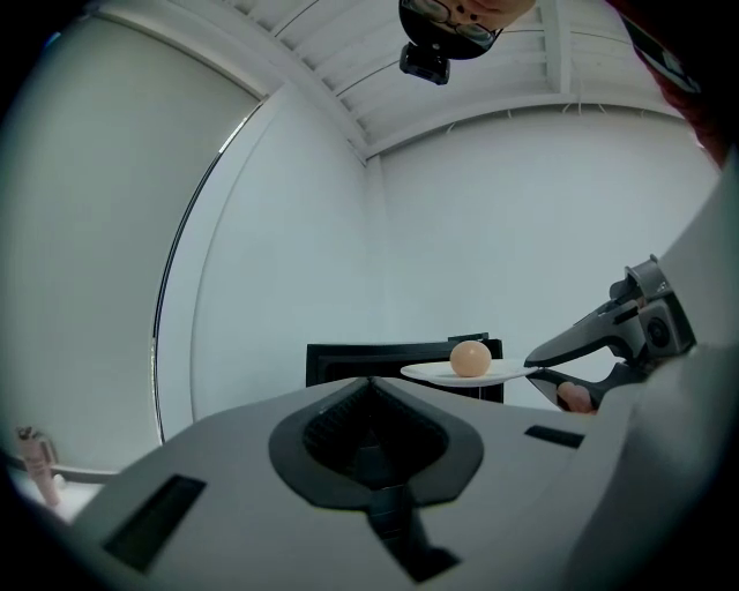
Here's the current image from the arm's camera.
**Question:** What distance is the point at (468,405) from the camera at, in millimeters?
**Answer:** approximately 65 millimeters

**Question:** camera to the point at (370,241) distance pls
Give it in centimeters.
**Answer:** approximately 130.2 centimeters

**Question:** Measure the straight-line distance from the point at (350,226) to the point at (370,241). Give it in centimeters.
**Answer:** approximately 20.7 centimeters

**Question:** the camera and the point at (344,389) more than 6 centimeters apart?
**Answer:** yes

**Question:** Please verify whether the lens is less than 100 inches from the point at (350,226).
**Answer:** yes

